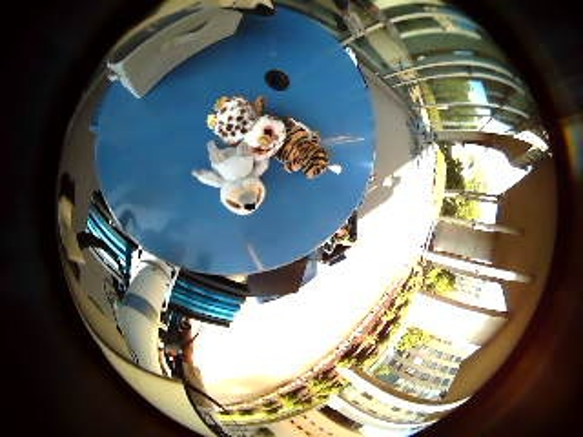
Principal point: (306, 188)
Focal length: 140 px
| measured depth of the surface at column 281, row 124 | 244mm |
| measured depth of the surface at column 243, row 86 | 253mm |
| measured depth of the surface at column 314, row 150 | 305mm |
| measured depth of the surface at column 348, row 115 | 469mm |
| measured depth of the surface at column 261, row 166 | 282mm |
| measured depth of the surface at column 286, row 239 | 384mm |
